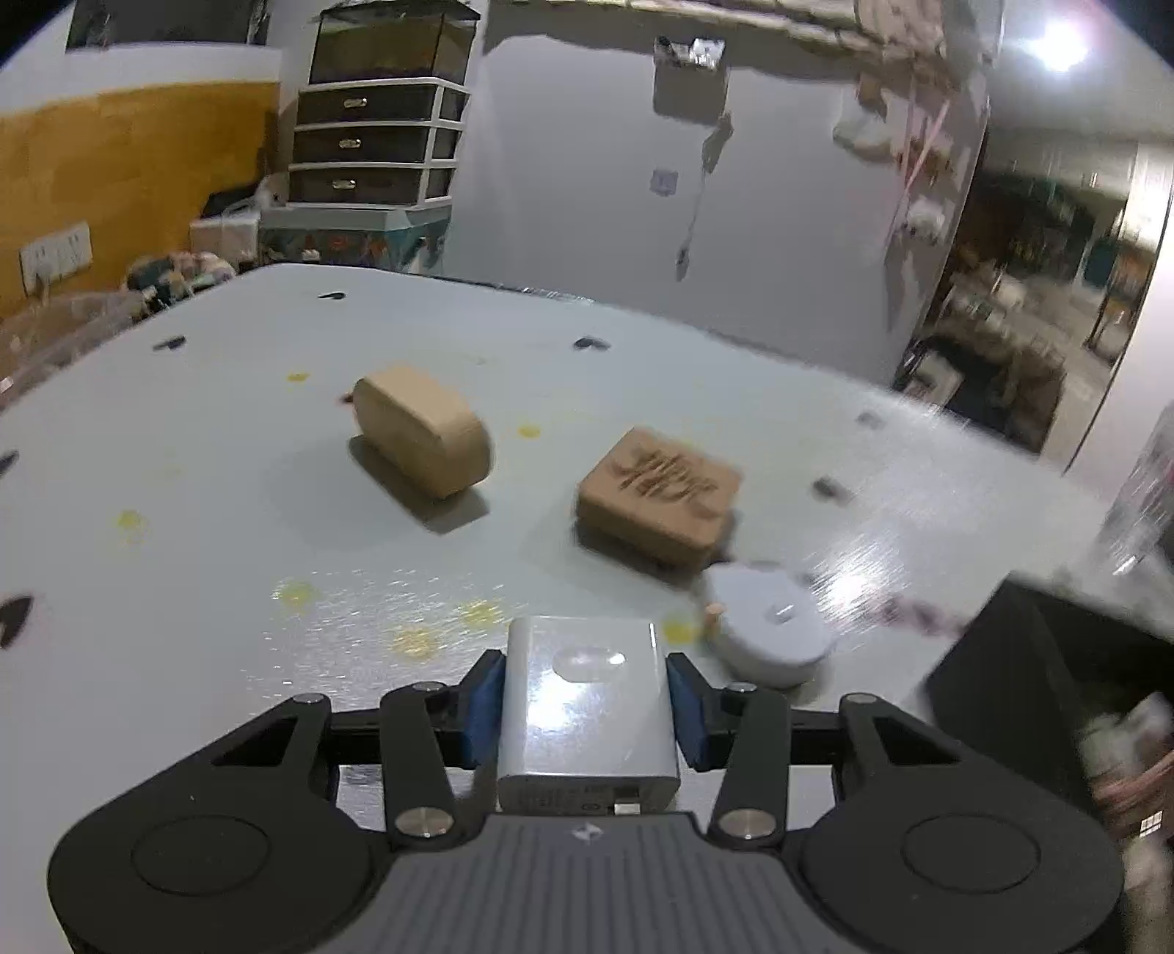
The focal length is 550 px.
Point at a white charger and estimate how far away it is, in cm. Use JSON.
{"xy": [585, 703], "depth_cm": 12.3}
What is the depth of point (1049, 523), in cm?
37.8
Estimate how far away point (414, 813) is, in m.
0.063
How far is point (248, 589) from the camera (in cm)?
18.3
